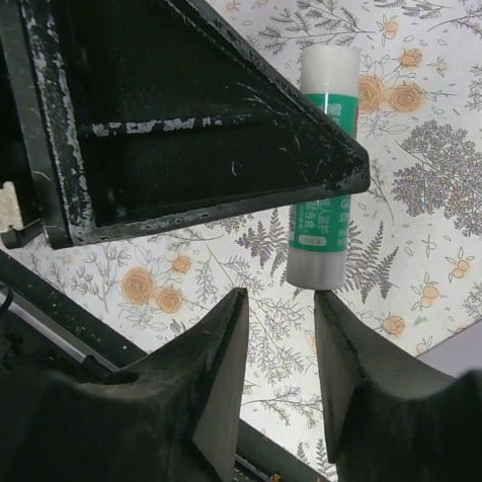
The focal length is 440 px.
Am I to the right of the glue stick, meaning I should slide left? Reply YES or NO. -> NO
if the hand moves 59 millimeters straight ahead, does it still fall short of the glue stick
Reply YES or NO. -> NO
